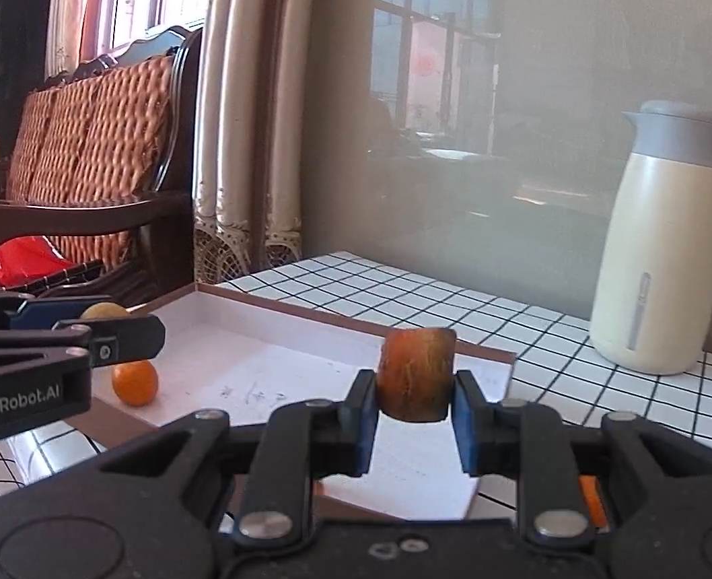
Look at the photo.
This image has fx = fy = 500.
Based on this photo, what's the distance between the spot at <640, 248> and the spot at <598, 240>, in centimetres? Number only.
15.6
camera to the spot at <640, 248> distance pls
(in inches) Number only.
16.8
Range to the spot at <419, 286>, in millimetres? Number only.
679
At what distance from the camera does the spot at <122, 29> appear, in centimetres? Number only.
177.0
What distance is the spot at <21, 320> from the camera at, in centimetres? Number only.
17.2
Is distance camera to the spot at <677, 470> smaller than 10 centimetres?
Yes.
